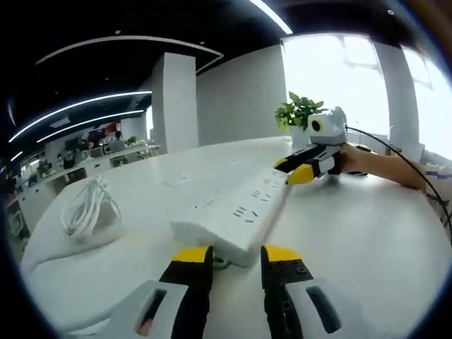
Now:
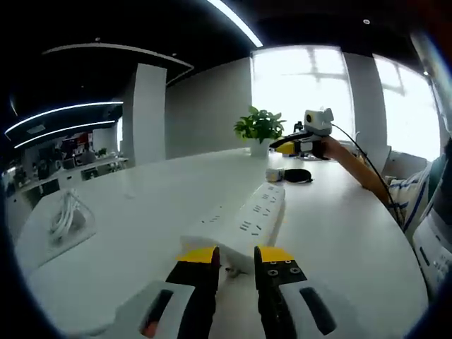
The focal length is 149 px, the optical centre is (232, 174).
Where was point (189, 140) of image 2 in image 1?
[222, 127]
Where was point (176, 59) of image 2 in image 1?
[205, 48]
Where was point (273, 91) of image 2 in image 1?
[307, 79]
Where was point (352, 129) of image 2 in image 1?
[387, 123]
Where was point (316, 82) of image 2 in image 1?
[348, 71]
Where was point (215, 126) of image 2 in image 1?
[249, 113]
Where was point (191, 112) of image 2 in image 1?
[223, 100]
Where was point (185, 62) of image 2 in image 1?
[214, 50]
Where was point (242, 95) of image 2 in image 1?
[276, 83]
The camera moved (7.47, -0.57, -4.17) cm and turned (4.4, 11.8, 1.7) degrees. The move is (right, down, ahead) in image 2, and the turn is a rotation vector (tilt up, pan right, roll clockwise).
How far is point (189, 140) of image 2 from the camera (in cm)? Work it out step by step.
In image 1: (222, 127)
Lens distortion: small
Without the rotation = (222, 127) rotated by (-4.4, -11.8, -1.7) degrees = (190, 139)
Parallax in x = 190 - 189 = 1 px, too small to triangulate
Estimated depth ~ 350.1 cm
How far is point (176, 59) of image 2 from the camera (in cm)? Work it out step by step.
In image 1: (205, 48)
Lens distortion: too large to triangulate
Estimated depth ~ 241.8 cm
